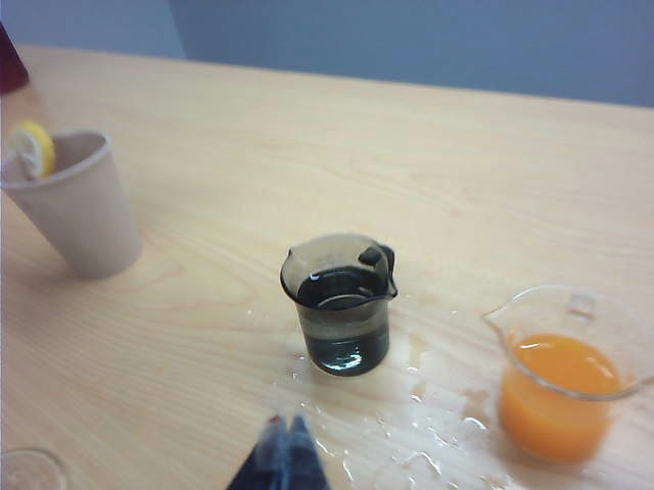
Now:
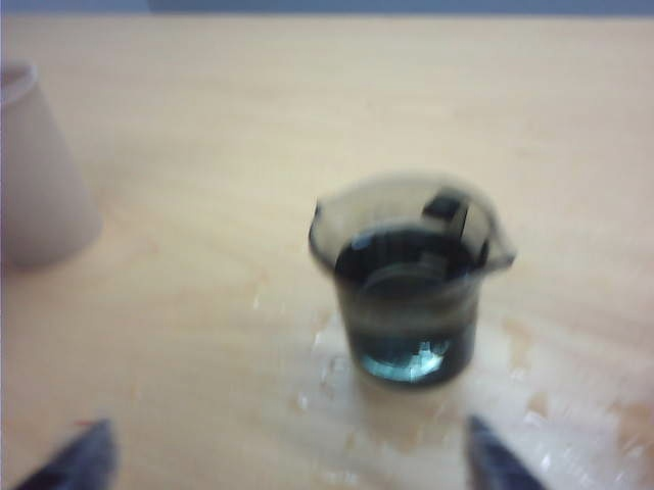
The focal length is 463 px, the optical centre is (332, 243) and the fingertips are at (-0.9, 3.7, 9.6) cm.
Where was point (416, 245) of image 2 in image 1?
[353, 281]
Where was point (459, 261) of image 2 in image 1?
[377, 293]
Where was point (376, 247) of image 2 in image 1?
[328, 282]
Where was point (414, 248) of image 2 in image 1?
[352, 283]
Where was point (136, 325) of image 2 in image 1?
[165, 324]
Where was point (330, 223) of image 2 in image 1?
[297, 263]
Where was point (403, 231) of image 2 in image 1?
[346, 271]
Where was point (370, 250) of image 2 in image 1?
[323, 283]
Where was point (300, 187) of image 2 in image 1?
[291, 226]
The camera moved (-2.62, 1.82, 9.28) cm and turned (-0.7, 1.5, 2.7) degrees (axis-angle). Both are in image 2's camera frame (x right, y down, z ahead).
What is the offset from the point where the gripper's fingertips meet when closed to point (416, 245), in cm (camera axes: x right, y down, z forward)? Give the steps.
Match in image 1: (353, 281)
Lens distortion: small
Without the rotation = (353, 281) rotated by (0.7, -1.5, -2.7) degrees = (342, 275)
Disparity in x = 342 - 416 = -74 px
Pixels from centre = 342 - 332 = 10 px
Depth = (focal length * move right - pixels from centre * move ahead) / disparity = (463 * (-2.62) - 10 * 9.28) / (-74) = (-1213.06 - 92.8) / (-74) = -1305.86 / (-74) = 17.6 cm
Right of the camera = (x - centre x) * depth / focal length = (416 - 332) * 17.6 / 463 = 3.2 cm
Down from the camera = (y - centre y) * depth / focal length = (245 - 243) * 17.6 / 463 = 0.1 cm
From the fingertips = (right, down, depth) - fingertips = (3.2, 0.1, 17.6) - (-0.9, 3.7, 9.6) = (4.1, -3.6, 8.0) cm
Between the fingers? no
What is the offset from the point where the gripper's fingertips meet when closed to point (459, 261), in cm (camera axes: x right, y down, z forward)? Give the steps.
Match in image 1: (377, 293)
Lens distortion: small
Without the rotation = (377, 293) rotated by (0.7, -1.5, -2.7) degrees = (367, 285)
Disparity in x = 367 - 459 = -92 px
Pixels from centre = 367 - 332 = 35 px
Depth = (focal length * move right - pixels from centre * move ahead) / disparity = (463 * (-2.62) - 35 * 9.28) / (-92) = (-1213.06 - 324.8) / (-92) = -1537.86 / (-92) = 16.7 cm
Right of the camera = (x - centre x) * depth / focal length = (459 - 332) * 16.7 / 463 = 4.6 cm
Down from the camera = (y - centre y) * depth / focal length = (261 - 243) * 16.7 / 463 = 0.6 cm
From the fingertips = (right, down, depth) - fingertips = (4.6, 0.6, 16.7) - (-0.9, 3.7, 9.6) = (5.5, -3.1, 7.1) cm
Between the fingers? no
